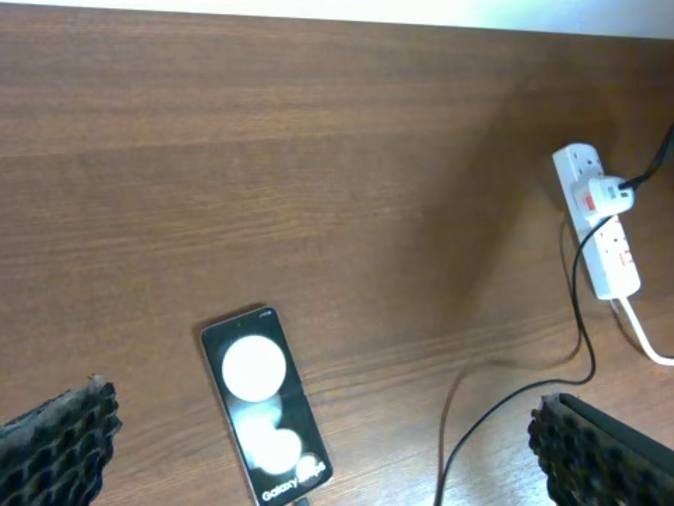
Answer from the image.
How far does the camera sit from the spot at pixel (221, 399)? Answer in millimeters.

392

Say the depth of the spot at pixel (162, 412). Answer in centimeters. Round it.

37

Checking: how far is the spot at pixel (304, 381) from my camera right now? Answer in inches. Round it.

17

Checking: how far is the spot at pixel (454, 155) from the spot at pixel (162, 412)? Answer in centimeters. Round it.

42

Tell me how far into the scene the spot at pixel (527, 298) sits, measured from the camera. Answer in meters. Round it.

0.54

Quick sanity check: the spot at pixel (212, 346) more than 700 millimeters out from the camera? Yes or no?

No

